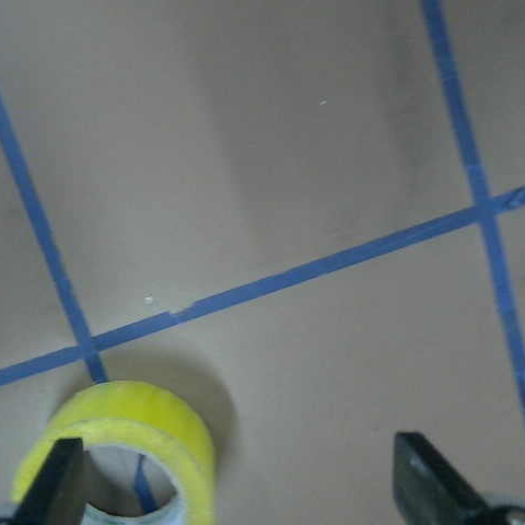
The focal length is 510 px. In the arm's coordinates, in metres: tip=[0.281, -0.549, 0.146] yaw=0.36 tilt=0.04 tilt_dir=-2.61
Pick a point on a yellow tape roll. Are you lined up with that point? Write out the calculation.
Yellow tape roll: pixel (138, 416)
Where the gripper would land: (229, 335)
Error right in the image ≈ -0.050 m
Error up in the image ≈ -0.034 m
Image right, in the arm's axes = (cos(yaw), sin(yaw)) = (cos(0.36), sin(0.36)) = (0.936, 0.352)
Image up, in the arm's axes = (-sin(yaw), cos(yaw)) = (-0.352, 0.936)
Move = error right * image right + error up * image up = -0.050 * (0.936, 0.352) + (-0.034) * (-0.352, 0.936) = (-0.035, -0.049) m
New position = tip + move = (0.281, -0.549) + (-0.035, -0.049) = (0.246, -0.598) m
Distance to move = sqrt((-0.035)^2 + (-0.049)^2) = 0.060 m
Lined up (within 0.02 m)? 0.060 >= 0.02, so no
